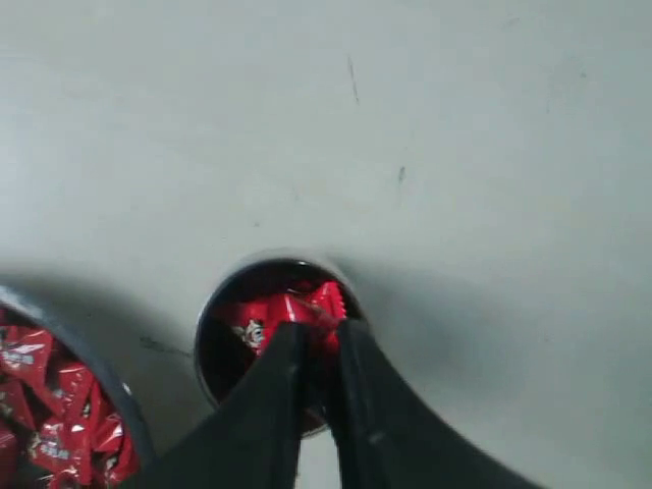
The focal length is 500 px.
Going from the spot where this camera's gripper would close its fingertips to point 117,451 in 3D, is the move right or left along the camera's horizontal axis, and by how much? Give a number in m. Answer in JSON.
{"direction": "left", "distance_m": 0.093}

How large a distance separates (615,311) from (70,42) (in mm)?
322

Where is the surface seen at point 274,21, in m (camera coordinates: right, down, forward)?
(-0.027, -0.108, 0.272)

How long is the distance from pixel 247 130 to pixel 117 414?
152mm

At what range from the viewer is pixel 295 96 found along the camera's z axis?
27.0cm

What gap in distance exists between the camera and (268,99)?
0.880 ft

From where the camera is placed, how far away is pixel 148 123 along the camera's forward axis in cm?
26.2

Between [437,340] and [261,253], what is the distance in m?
0.10

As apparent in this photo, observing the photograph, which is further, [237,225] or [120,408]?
[237,225]

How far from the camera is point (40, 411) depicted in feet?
0.77

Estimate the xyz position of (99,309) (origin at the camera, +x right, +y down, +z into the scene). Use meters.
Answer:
(-0.113, 0.043, 0.255)

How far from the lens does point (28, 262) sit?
0.25 metres

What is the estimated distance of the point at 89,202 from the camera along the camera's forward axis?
0.26 m

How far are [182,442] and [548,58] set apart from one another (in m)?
0.28

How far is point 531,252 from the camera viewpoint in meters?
0.27

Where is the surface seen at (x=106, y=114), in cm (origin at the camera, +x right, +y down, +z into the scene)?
(-11.2, -5.6, 26.1)

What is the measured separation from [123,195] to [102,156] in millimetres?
23

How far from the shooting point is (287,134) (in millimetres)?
268

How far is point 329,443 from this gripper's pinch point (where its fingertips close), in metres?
0.16

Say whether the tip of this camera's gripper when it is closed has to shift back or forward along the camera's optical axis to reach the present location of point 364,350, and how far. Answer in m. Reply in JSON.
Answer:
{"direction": "back", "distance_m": 0.021}

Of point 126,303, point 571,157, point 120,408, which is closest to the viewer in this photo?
point 120,408

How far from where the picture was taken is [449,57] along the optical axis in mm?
278

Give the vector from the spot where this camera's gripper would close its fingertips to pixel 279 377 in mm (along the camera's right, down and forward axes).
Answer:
(-7, -5, -32)

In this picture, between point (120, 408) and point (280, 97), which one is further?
point (280, 97)

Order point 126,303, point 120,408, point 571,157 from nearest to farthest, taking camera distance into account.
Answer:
1. point 120,408
2. point 126,303
3. point 571,157

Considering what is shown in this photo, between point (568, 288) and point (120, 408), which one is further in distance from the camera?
point (568, 288)

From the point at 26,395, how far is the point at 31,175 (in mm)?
107
